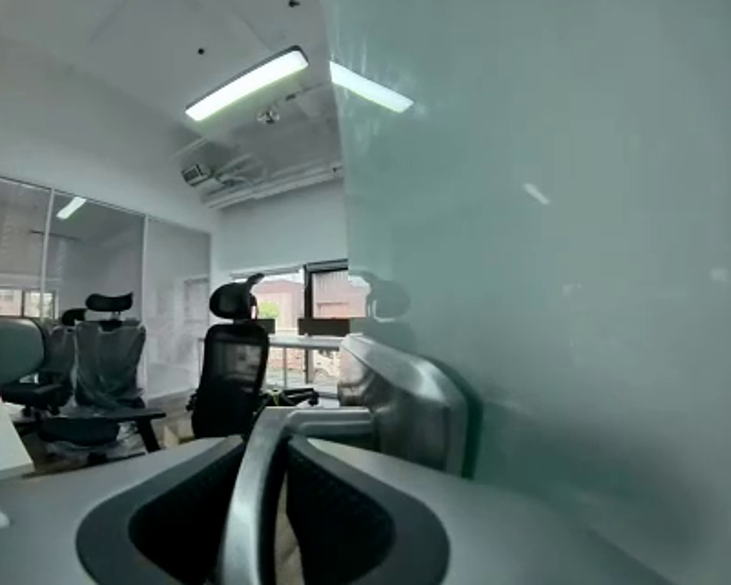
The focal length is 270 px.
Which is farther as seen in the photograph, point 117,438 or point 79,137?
point 79,137

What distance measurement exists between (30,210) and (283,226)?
10.536 ft

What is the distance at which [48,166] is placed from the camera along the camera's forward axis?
1442 millimetres

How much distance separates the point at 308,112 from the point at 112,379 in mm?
3608

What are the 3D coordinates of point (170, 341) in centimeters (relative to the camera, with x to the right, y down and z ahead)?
(-262.4, 68.5, 307.6)

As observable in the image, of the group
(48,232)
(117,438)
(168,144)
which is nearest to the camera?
(117,438)

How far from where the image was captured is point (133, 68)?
178.8 cm

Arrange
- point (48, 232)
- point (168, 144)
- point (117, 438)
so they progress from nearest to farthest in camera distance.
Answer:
point (117, 438), point (48, 232), point (168, 144)

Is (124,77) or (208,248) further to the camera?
(208,248)

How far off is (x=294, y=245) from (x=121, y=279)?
7.825 feet

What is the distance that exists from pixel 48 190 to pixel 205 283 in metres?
2.538

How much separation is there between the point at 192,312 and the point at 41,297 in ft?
6.940

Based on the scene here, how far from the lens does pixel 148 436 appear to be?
84.4cm

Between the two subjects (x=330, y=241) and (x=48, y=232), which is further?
(x=330, y=241)

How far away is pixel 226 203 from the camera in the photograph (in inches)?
151.55

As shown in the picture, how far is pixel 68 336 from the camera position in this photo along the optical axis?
1.473m

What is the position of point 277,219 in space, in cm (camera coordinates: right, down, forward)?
(-125.5, -110.5, 387.5)

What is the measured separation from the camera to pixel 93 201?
2005 mm

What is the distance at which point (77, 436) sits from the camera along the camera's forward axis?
2.544 ft

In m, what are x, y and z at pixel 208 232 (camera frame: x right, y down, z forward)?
(-2.445, -1.009, 3.846)

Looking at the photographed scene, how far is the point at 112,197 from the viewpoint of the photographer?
87.86 inches

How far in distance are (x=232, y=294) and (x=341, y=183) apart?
9.991ft

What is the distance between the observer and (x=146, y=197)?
2.718 meters
